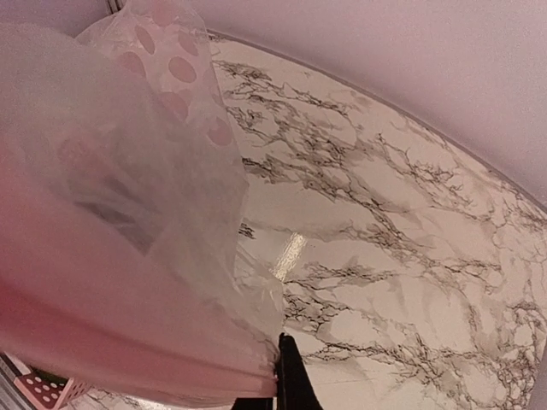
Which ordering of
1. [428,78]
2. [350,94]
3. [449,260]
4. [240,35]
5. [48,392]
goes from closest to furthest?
[48,392], [449,260], [428,78], [350,94], [240,35]

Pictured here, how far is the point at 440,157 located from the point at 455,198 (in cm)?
7.7

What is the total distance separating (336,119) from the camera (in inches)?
17.85

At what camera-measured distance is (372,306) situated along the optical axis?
0.345 metres

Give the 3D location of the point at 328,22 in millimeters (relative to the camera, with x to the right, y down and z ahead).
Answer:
(104, -302, 424)

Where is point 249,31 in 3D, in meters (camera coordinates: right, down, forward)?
(-0.034, -0.340, 0.516)

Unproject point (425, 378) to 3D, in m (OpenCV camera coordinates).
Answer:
(0.213, 0.235, 0.306)

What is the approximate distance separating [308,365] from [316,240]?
158 millimetres

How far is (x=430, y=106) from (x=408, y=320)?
362mm

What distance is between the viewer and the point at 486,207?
1.341 ft

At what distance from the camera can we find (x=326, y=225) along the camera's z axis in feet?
1.260

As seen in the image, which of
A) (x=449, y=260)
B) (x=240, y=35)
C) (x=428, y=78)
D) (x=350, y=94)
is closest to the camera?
(x=449, y=260)

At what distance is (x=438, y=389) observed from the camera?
299 mm

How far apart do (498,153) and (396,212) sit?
0.274 metres

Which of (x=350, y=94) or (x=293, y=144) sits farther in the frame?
(x=350, y=94)

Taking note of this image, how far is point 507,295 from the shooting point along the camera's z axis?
35.1 cm

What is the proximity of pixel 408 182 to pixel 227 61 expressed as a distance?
374 mm

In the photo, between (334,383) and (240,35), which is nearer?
(334,383)

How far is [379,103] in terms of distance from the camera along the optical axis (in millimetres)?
476

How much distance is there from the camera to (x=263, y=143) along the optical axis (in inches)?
16.81

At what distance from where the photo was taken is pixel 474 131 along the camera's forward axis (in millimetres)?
432

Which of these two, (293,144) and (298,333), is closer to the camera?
(298,333)
